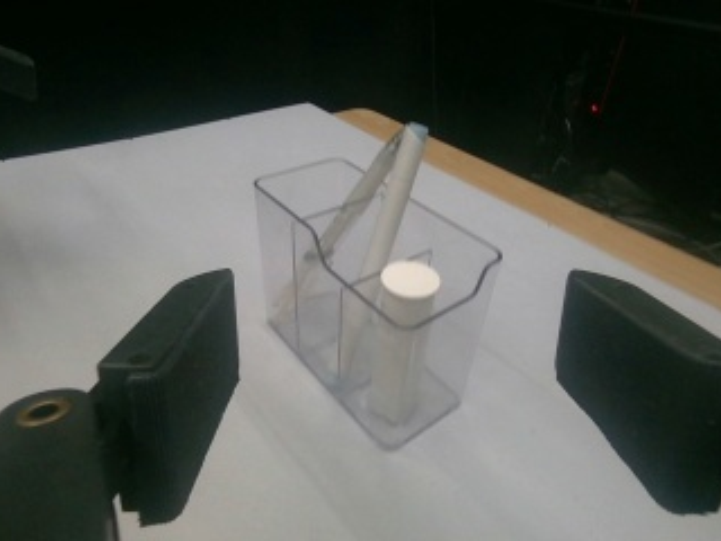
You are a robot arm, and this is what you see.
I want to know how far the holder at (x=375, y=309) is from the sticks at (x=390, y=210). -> 6.6 cm.
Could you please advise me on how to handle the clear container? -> Please grip it gently by its outer walls and keep it level, as clear plastic can crack and the contents may spill.
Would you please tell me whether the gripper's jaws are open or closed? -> They are open.
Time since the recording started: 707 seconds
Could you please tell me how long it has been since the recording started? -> 707 seconds
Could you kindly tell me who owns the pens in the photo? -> I'm sorry, but I can't tell who owns them from a photo.
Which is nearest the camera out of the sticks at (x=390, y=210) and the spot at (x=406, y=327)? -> The spot at (x=406, y=327).
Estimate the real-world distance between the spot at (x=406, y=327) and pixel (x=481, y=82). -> 165.8 cm.
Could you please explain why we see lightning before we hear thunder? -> Light travels much faster than sound, so the flash reaches us first.
